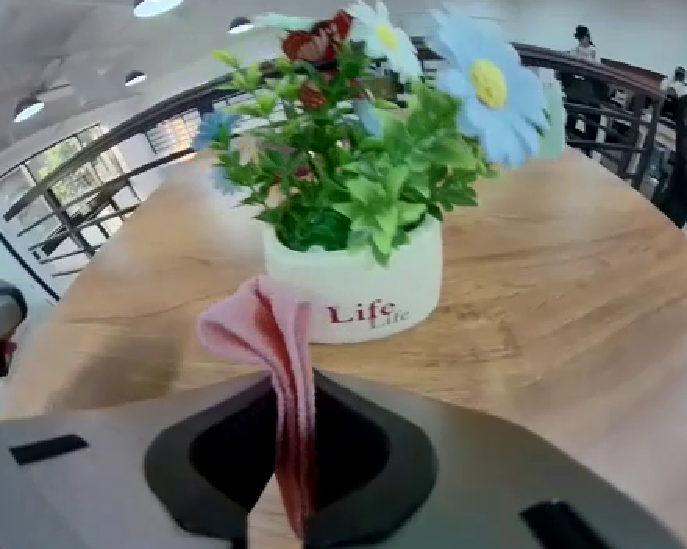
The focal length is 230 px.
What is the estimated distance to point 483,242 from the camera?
0.218m

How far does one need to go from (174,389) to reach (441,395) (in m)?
0.183

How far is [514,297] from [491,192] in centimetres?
16.6

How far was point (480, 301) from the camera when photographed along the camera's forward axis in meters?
0.175

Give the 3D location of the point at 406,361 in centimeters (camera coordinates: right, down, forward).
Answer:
(4.2, 5.6, 15.1)

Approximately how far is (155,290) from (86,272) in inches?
8.22

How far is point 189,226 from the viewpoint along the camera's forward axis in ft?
0.960

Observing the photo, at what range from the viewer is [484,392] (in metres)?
0.132

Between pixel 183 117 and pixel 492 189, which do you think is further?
pixel 183 117

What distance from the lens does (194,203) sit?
13.59 inches

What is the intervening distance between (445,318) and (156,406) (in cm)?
17.3

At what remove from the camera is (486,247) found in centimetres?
21.3

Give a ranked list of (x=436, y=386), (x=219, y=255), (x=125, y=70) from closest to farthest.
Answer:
(x=436, y=386) < (x=219, y=255) < (x=125, y=70)

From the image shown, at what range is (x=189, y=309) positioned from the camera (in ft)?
0.627

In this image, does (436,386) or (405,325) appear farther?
(405,325)

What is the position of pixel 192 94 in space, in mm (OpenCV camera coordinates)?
(-521, -653, 602)

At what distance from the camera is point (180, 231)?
0.287m
